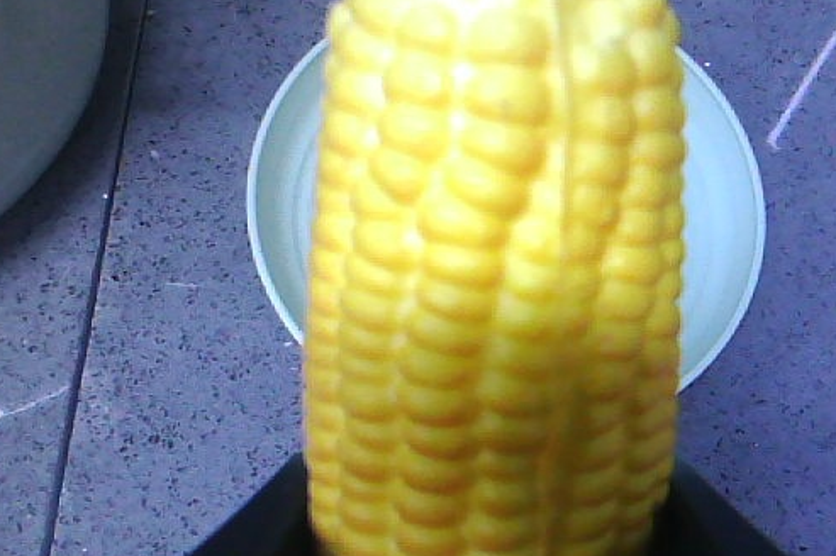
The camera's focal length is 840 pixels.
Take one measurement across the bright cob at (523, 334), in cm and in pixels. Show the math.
Actual size ≈ 4.1 cm
Opposite edges: (308, 331), (677, 337)
Apparent size = √((677 − 308)² + (337 − 331)²) = 369 px
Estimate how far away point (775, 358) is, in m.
0.332
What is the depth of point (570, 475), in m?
0.090
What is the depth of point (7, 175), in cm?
29.2
